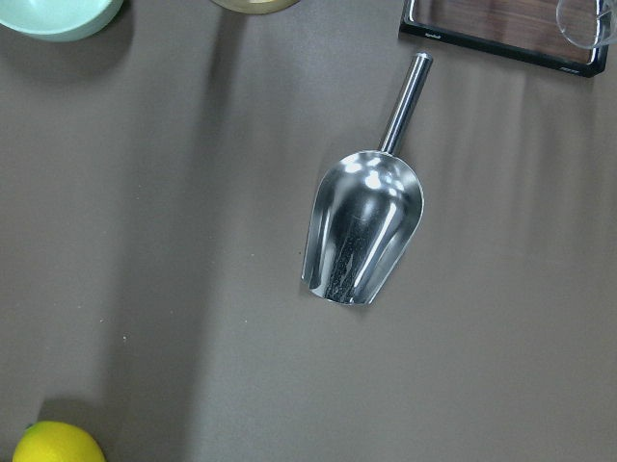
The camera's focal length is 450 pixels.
What's the camera depth reading for the surface at (471, 166)? Roughly is fine.
~45 centimeters.

What's the camera depth reading for the surface at (43, 245)? Roughly is fine.
~41 centimeters.

What's the camera depth reading for the surface at (383, 111)? Roughly is fine.
~44 centimeters.

What's the camera depth reading for the surface at (540, 305)? Roughly is fine.
~45 centimeters.

What's the camera depth reading for the surface at (416, 445)? Roughly is fine.
~43 centimeters.

What's the camera depth reading for the surface at (497, 100)? Roughly is fine.
~45 centimeters.

Is the surface at (460, 381) in excess of 60 centimeters from the lens? True or false?
False.

How much distance lies between the surface at (43, 245) and the surface at (497, 100), point to point? Roughly is fine.
~46 centimeters.

